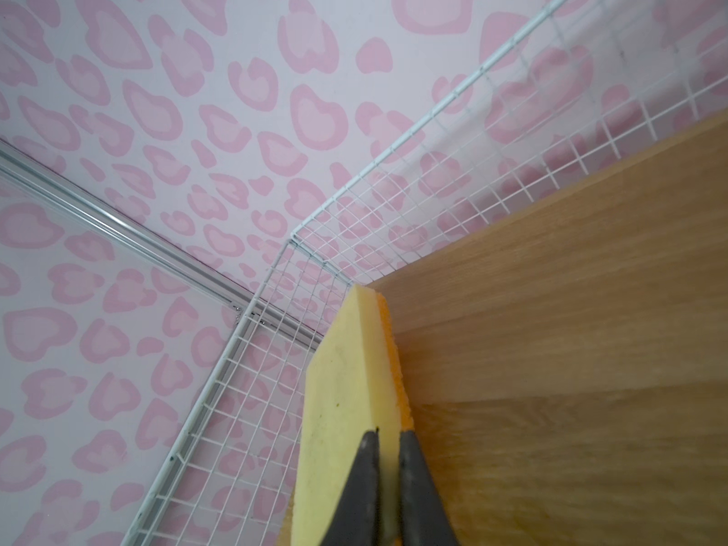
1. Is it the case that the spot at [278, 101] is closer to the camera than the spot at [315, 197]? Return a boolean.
True
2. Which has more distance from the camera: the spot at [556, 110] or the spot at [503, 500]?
The spot at [556, 110], I'd say.
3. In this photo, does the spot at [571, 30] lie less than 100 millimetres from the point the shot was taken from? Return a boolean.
False
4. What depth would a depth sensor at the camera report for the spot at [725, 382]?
Somewhere near 69 millimetres.
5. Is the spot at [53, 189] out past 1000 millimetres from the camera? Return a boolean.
False
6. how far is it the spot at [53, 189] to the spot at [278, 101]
416 millimetres
